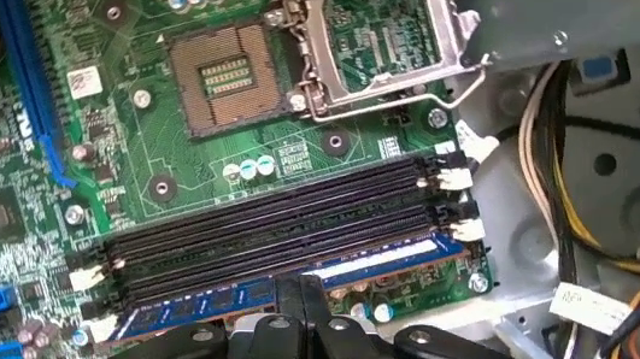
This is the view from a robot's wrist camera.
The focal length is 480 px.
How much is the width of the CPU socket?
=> In reality, the CPU socket is 3.9cm wide.
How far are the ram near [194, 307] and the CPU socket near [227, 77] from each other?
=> Taking depth into account, the ram and the CPU socket are 9.2cm apart.
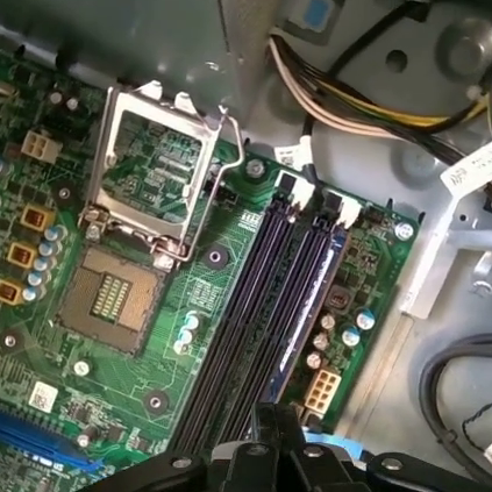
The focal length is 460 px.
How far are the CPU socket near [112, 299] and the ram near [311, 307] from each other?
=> Taking depth into account, the CPU socket and the ram are 9.3cm apart.
